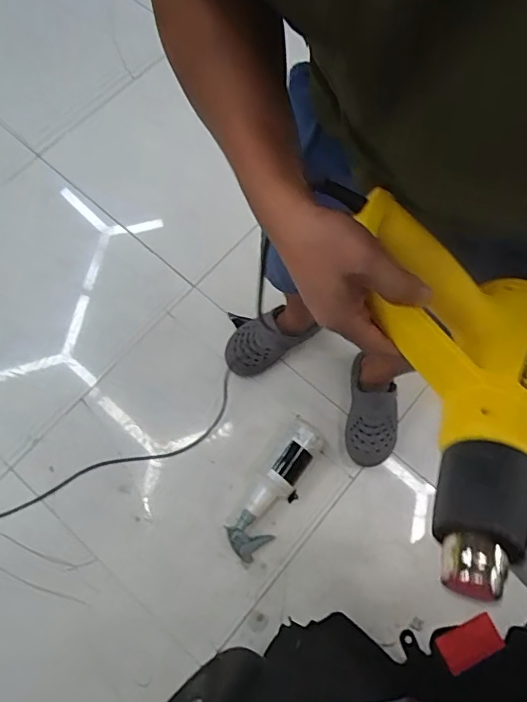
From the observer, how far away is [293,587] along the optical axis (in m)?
1.11

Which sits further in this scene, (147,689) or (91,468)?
(91,468)

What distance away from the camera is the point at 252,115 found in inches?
14.29

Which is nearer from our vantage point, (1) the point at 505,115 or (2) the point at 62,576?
(1) the point at 505,115

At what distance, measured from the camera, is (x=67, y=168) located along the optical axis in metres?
1.51

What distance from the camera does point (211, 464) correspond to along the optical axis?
3.866 feet

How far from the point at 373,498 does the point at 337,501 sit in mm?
89

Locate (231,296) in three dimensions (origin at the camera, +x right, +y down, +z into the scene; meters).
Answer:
(-0.086, -0.150, 1.380)

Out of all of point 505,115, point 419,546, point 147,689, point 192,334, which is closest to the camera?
point 505,115

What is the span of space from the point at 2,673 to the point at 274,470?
0.68 m

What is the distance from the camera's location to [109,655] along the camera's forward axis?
3.501 feet

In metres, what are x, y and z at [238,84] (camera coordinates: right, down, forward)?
(-0.018, -0.193, 0.362)

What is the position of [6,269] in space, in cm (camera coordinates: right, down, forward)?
(-72.4, -23.0, 142.3)

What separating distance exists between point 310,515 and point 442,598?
0.33 m

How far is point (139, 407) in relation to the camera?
4.026ft

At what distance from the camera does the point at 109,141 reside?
5.391 ft

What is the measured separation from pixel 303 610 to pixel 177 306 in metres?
0.76

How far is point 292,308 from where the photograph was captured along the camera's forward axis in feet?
3.91

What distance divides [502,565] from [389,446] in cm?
86.3

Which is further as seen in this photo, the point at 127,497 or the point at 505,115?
the point at 127,497

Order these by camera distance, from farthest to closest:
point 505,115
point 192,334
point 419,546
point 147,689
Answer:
point 192,334
point 419,546
point 147,689
point 505,115

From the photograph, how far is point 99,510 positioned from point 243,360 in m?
0.47

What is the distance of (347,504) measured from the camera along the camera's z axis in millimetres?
1170
